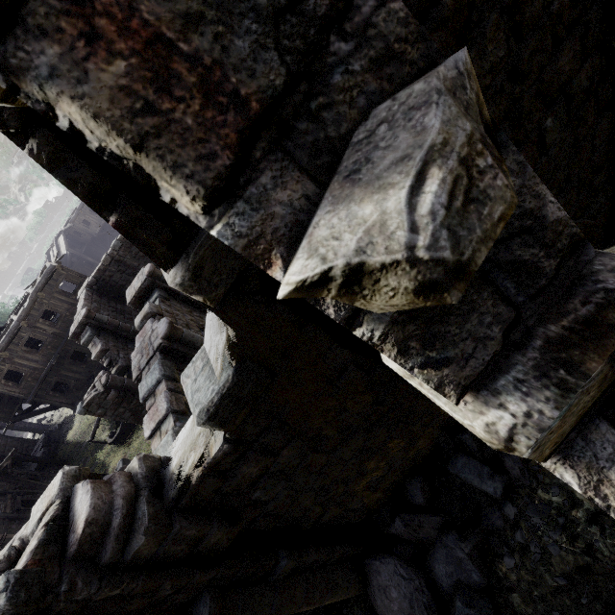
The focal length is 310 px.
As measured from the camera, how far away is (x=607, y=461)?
1.27m

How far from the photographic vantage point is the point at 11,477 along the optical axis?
15969 millimetres

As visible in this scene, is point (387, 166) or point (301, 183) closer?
point (387, 166)

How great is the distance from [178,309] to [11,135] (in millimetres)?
10200

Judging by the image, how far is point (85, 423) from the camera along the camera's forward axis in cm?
2583

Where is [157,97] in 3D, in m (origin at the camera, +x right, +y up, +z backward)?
(-0.33, 0.46, -0.67)

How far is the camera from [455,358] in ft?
3.44

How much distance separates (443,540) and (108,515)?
5361mm

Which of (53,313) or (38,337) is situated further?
(53,313)

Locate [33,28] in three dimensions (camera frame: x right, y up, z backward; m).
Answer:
(-0.53, 0.54, -0.60)

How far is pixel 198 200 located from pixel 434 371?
0.89m

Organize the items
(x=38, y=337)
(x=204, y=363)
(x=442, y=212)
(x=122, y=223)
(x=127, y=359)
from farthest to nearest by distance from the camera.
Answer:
(x=38, y=337)
(x=127, y=359)
(x=204, y=363)
(x=122, y=223)
(x=442, y=212)

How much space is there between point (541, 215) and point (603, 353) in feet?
1.58

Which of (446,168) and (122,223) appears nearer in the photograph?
(446,168)

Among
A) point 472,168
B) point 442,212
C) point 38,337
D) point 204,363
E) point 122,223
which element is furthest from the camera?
point 38,337

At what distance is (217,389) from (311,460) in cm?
210

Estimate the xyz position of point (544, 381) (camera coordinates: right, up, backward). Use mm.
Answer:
(781, -245, -1014)

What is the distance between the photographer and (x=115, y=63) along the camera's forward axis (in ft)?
2.09

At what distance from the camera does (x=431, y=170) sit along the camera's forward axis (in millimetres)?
599

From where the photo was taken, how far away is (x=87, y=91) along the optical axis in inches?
25.1

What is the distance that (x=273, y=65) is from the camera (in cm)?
71

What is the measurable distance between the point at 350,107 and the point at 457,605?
6.96 m

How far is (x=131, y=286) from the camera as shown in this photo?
475 inches
